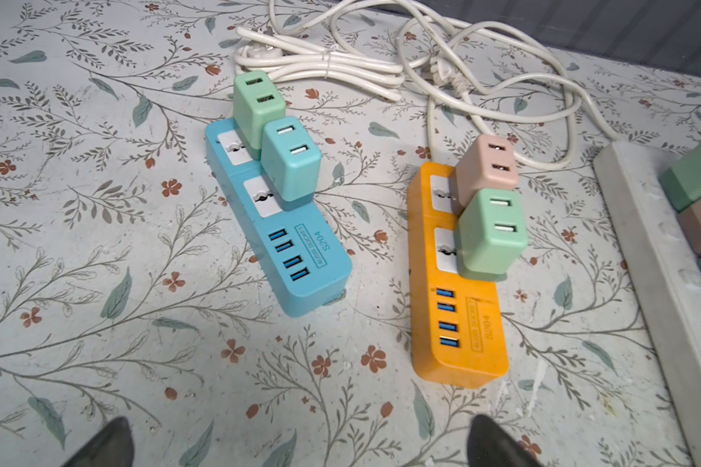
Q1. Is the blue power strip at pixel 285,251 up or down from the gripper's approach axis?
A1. down

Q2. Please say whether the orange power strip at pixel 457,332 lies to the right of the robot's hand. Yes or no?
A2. yes

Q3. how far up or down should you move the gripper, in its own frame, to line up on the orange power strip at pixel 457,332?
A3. down 70 millimeters

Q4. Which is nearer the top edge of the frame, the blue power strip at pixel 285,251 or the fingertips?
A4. the blue power strip at pixel 285,251

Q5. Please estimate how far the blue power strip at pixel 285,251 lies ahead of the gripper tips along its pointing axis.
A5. approx. 151 millimeters

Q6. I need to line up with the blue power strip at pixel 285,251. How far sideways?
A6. left 6 millimeters

